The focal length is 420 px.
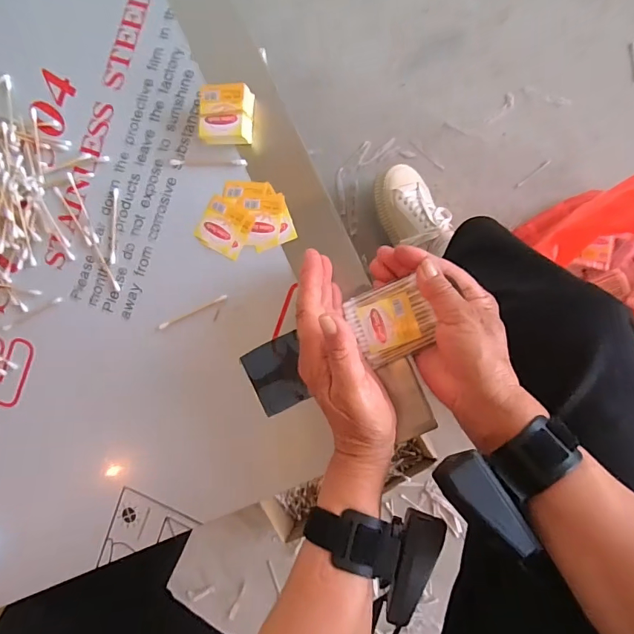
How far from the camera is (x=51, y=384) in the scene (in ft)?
1.342

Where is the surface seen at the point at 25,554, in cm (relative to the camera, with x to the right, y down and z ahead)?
(-28.2, 23.0, 40.3)

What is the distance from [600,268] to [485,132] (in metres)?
0.331

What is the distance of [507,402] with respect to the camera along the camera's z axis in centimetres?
28.1

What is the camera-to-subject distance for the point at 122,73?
1.318 ft

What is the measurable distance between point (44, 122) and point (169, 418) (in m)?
0.314

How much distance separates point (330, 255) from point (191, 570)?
2.624ft

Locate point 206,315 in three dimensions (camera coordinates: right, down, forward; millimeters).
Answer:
(-101, -1, 380)

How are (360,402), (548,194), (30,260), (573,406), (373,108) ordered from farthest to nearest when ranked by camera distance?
(373,108), (548,194), (30,260), (573,406), (360,402)

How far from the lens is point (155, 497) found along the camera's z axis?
0.387 meters

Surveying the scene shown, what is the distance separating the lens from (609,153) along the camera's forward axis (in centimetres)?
71.5

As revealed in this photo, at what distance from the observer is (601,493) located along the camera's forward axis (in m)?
0.250

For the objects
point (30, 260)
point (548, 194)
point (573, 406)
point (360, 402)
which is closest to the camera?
point (360, 402)

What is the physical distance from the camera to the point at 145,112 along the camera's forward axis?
0.394 m

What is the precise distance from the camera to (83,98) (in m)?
0.407

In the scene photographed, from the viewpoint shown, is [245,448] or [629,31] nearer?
[245,448]

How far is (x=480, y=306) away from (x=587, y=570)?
0.575 feet

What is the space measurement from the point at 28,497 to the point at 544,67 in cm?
101.3

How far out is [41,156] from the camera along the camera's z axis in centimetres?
40.7

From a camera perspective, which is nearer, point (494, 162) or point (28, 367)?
point (28, 367)

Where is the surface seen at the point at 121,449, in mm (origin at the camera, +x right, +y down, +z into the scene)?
(-185, 126, 395)

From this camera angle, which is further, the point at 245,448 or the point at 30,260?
the point at 30,260

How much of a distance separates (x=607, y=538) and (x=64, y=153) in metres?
0.532
